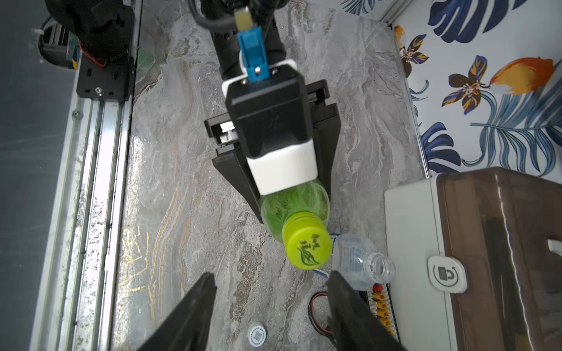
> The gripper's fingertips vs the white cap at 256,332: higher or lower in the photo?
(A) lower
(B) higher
B
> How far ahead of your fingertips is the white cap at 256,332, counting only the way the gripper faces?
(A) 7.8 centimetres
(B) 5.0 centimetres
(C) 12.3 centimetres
C
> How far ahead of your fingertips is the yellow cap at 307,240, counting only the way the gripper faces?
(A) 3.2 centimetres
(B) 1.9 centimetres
A
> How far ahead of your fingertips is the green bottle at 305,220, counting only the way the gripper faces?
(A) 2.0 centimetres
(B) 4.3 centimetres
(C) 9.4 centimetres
B
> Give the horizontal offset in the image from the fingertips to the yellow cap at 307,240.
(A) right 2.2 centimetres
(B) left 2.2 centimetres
A
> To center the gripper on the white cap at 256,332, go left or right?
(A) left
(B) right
A
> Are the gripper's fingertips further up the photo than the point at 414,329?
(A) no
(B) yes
B
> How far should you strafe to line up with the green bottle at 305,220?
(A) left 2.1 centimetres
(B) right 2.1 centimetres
B
